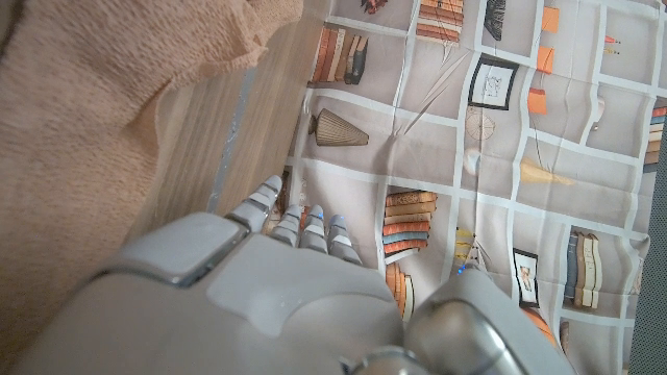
Please tell me the depth of the point at [179, 186] as seen from the camera.
A. 7 in B. 14 in C. 10 in D. 5 in
A. 7 in
Please report the distance between the lens and the point at [74, 171].
A. 4 in B. 3 in
A. 4 in
At what distance from the camera does the point at [493, 67] appear?
A. 187 in B. 44 in C. 21 in D. 90 in
C. 21 in
Please tell me the depth of the point at [559, 263] as seen from the camera.
A. 41 in B. 21 in
B. 21 in
What distance separates the point at [247, 174] from the camera?
A. 2 in B. 12 in C. 7 in D. 4 in
B. 12 in
The point at [590, 267] is how far from the camera?
A. 11 in B. 3 in C. 6 in D. 21 in
D. 21 in
Distance from the point at [590, 267] to the point at [492, 143]?
A. 60 in B. 29 in C. 14 in D. 7 in
C. 14 in
